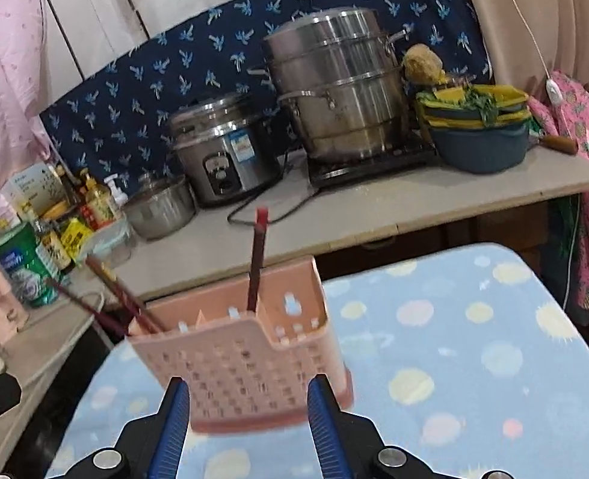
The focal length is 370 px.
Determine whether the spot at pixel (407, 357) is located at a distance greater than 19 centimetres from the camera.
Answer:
yep
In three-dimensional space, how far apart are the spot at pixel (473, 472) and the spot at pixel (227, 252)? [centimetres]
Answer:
55.6 centimetres
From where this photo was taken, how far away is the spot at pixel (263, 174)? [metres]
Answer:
0.920 metres
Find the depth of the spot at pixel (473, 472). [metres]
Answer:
0.237 metres
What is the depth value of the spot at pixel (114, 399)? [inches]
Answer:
18.0 inches
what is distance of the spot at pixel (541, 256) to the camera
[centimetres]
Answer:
76.4 centimetres
